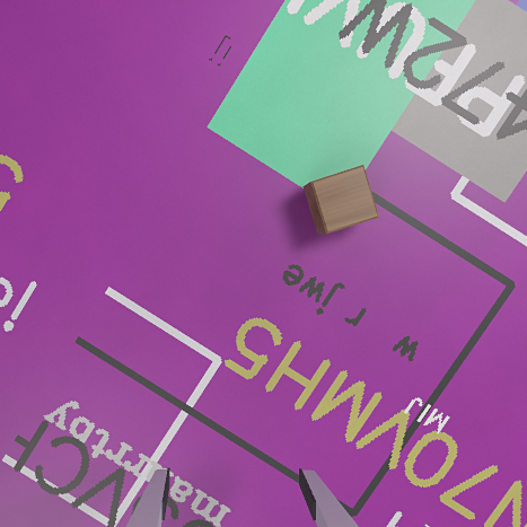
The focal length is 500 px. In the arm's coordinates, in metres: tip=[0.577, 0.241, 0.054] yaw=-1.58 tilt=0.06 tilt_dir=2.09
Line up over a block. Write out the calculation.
Block: at (341, 200)
Spot straight below the gripper: (233, 416)
Error right in the picture ~ 0.037 m
Error up in the picture ~ 0.088 m
Picture right, in the arm's axes = (cos(yaw), sin(yaw)) = (cos(-1.58), sin(-1.58)) = (-0.009, -1.000)
Picture up, in the arm's axes = (-sin(yaw), cos(yaw)) = (1.000, -0.009)
Move = error right * picture right + error up * picture up = 0.037 * (-0.009, -1.000) + 0.088 * (1.000, -0.009) = (0.088, -0.038) m
Goal = tip + move = (0.577, 0.241) + (0.088, -0.038) = (0.665, 0.203) m
Distance to move = sqrt(0.088**2 + (-0.038)**2) = 0.096 m
Lined up before the move (within 0.02 m)? 0.096 >= 0.02, so no
